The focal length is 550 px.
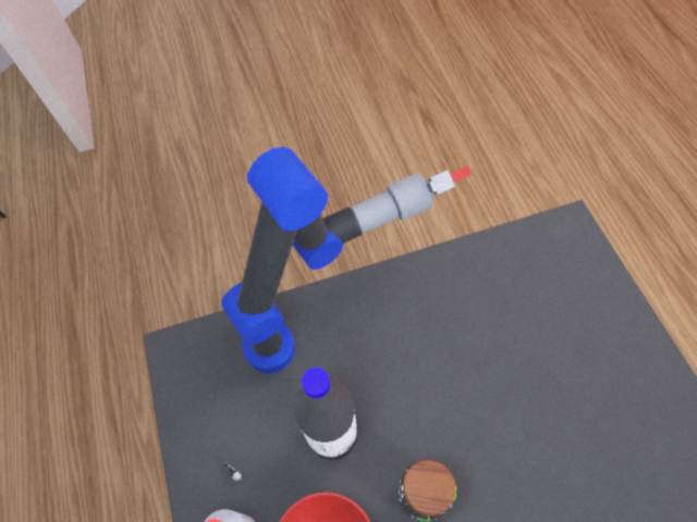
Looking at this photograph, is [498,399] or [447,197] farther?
[447,197]

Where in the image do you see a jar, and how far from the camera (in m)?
[427, 491], 0.720 m

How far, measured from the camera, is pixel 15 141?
7.310ft

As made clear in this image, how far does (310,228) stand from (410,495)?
370 millimetres

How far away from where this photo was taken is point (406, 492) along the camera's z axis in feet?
2.363

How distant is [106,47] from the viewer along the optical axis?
247.5cm

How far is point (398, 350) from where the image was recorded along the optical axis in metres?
0.923

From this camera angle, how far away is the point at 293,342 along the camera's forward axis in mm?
910

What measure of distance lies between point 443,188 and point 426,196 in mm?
28

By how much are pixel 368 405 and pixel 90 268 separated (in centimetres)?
142.7

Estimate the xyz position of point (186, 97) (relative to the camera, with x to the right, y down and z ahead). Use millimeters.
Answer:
(-678, -687, 2311)

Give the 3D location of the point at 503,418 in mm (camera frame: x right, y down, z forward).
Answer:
(243, 247, 864)

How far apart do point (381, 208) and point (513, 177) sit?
1369 millimetres

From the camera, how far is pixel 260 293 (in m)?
0.716

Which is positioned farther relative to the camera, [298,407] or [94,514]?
[94,514]

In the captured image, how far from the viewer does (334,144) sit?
2162 millimetres

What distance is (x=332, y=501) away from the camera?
0.787 metres

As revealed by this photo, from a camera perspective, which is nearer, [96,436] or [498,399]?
[498,399]

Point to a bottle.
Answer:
(326, 414)
